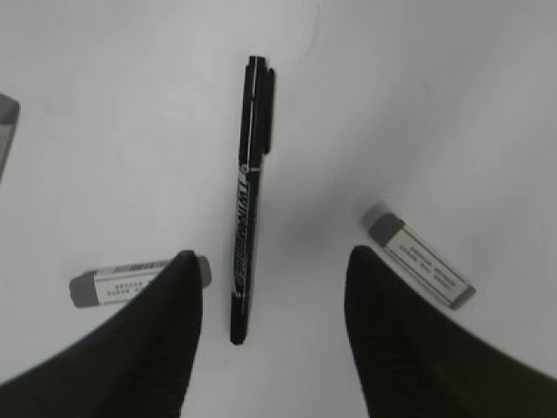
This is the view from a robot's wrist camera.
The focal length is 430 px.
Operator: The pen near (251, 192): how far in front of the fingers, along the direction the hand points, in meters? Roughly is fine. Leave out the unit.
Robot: 0.09
